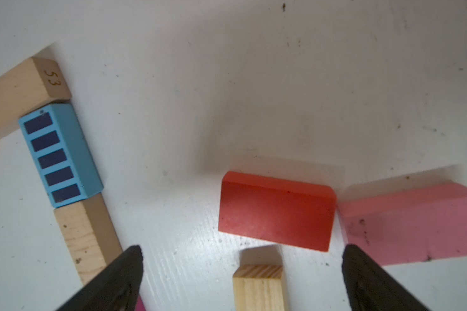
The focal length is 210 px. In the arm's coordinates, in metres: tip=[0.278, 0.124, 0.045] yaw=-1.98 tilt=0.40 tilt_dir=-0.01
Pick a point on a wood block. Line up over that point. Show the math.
Wood block: at (258, 276)
Spot straight below the gripper: (247, 229)
Gap right in the image ≈ 0.006 m
Gap up in the image ≈ -0.031 m
Image right, in the arm's axes = (cos(yaw), sin(yaw)) = (cos(-1.98), sin(-1.98)) = (-0.398, -0.917)
Image up, in the arm's axes = (-sin(yaw), cos(yaw)) = (0.917, -0.398)
Move = gap right × image right + gap up × image up = 0.006 × (-0.398, -0.917) + (-0.031) × (0.917, -0.398) = (-0.031, 0.007) m
Target = tip + move = (0.278, 0.124) + (-0.031, 0.007) = (0.247, 0.131) m
Distance to move = √((-0.031)² + 0.007²) = 0.032 m
Already lined up (within 0.02 m)? 0.032 ≥ 0.02, so no
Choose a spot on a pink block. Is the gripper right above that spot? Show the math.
Pink block: at (414, 225)
Spot straight below the gripper: (247, 229)
Gap right in the image ≈ 0.083 m
Gap up in the image ≈ 0.010 m
Image right, in the arm's axes = (cos(yaw), sin(yaw)) = (cos(-1.98), sin(-1.98)) = (-0.398, -0.917)
Image up, in the arm's axes = (-sin(yaw), cos(yaw)) = (0.917, -0.398)
Move = gap right × image right + gap up × image up = 0.083 × (-0.398, -0.917) + 0.010 × (0.917, -0.398) = (-0.024, -0.080) m
Target = tip + move = (0.278, 0.124) + (-0.024, -0.080) = (0.254, 0.044) m
Distance to move = √((-0.024)² + (-0.080)²) = 0.084 m
Lined up (within 0.02 m)? 0.084 ≥ 0.02, so no
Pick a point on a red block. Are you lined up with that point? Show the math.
Red block: at (277, 212)
Spot straight below the gripper: (247, 229)
Gap right in the image ≈ 0.016 m
Gap up in the image ≈ 0.011 m
Image right, in the arm's axes = (cos(yaw), sin(yaw)) = (cos(-1.98), sin(-1.98)) = (-0.398, -0.917)
Image up, in the arm's axes = (-sin(yaw), cos(yaw)) = (0.917, -0.398)
Move = gap right × image right + gap up × image up = 0.016 × (-0.398, -0.917) + 0.011 × (0.917, -0.398) = (0.004, -0.019) m
Target = tip + move = (0.278, 0.124) + (0.004, -0.019) = (0.282, 0.105) m
Distance to move = √(0.004² + (-0.019)²) = 0.019 m
Lined up (within 0.02 m)? 0.019 < 0.02, so yes
